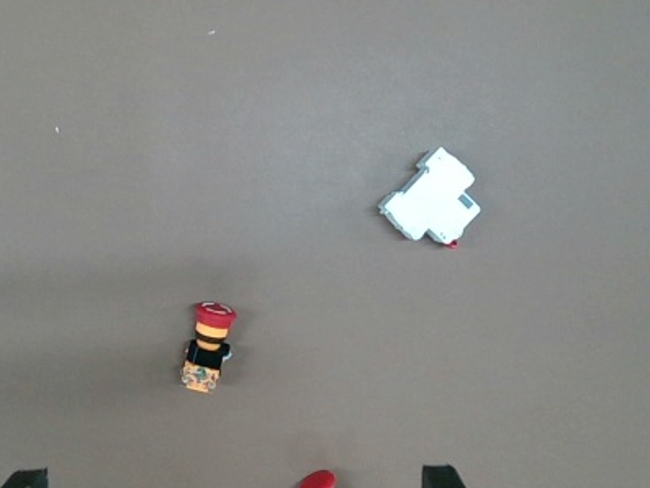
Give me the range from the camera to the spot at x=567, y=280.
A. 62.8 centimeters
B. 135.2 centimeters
A
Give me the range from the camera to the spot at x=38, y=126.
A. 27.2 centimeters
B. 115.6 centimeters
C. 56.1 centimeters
C
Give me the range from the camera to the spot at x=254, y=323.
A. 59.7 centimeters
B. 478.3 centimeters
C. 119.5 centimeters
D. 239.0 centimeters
A
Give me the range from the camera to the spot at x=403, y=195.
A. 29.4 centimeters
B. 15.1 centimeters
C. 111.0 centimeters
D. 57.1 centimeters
D
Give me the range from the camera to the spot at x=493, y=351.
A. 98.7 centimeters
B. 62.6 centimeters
B
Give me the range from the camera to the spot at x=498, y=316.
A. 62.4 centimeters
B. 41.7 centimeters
A
